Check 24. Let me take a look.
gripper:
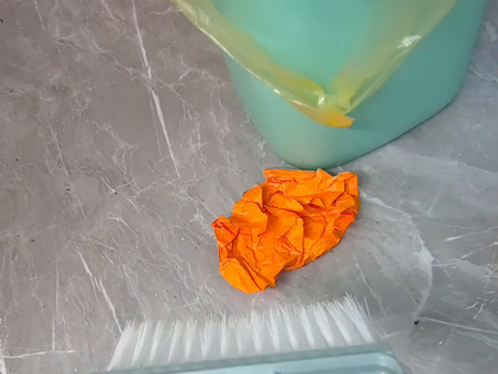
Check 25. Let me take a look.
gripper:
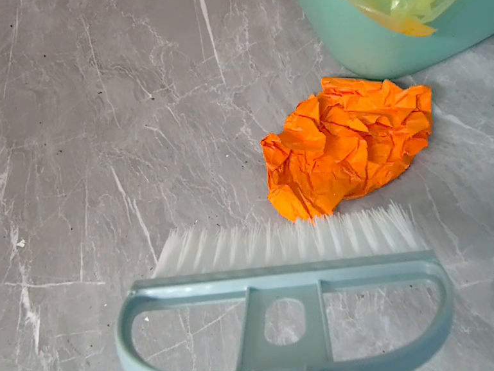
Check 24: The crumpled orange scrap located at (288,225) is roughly 8.0 cm across.
